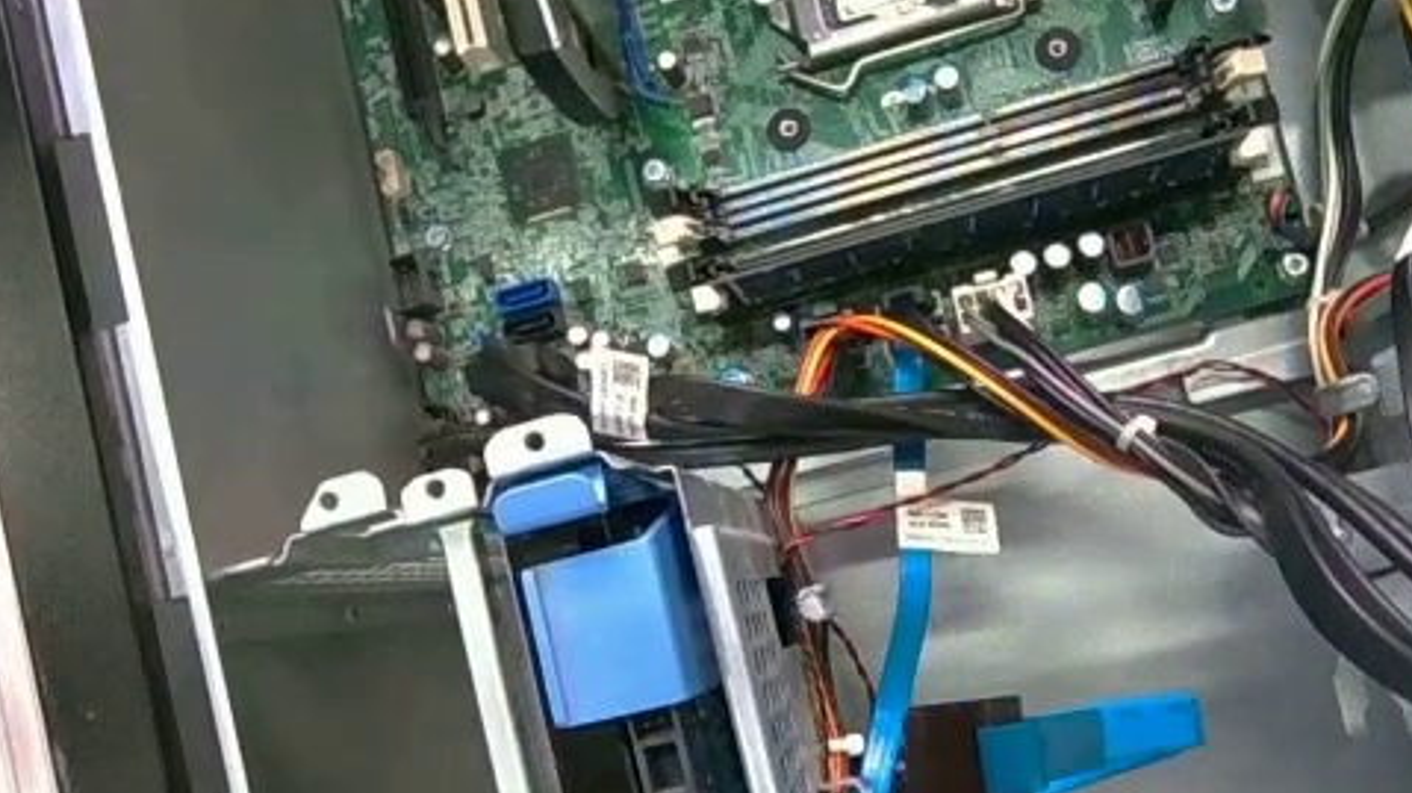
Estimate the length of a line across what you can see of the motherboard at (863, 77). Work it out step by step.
True size ~ 24.6 cm
Edge pixels: (369, 123), (1255, 41)
Size in pixels = sqrt((1255 - 369)**2 + (123 - 41)**2) = 890 px
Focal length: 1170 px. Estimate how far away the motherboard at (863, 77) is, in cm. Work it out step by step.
Depth = focal length * true size / size in pixels = 1170 * 24.6 / 890 = 32.3 cm
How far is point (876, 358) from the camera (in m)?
0.304
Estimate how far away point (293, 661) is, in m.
0.245
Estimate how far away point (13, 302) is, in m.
0.180
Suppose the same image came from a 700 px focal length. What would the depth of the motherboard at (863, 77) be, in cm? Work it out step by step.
Depth = focal length * true size / size in pixels = 700 * 24.6 / 890 = 19.3 cm
